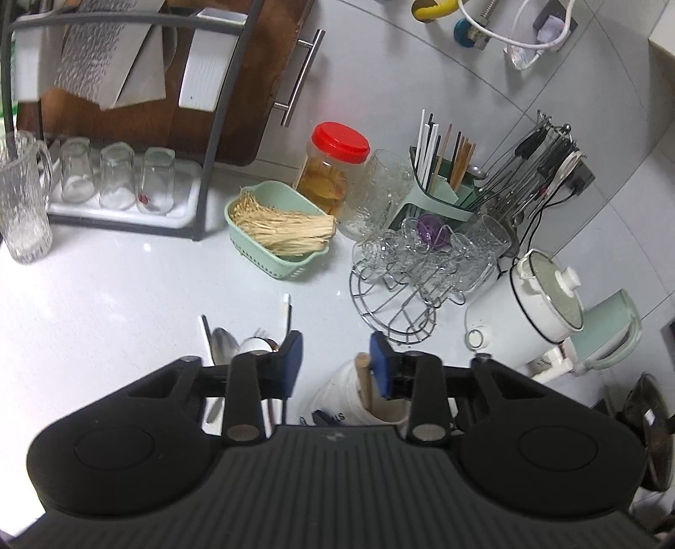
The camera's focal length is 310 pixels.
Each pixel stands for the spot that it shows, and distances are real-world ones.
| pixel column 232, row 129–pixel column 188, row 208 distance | 5.2 in |
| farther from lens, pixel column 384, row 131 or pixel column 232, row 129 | pixel column 384, row 131 |
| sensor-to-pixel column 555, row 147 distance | 18.8 in |
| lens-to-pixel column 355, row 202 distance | 21.1 in |
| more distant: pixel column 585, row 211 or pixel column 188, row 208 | pixel column 585, row 211 |
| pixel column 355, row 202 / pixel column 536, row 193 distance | 15.3 in |
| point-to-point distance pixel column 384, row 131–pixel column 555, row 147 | 13.6 in |
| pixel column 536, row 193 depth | 21.9 in |
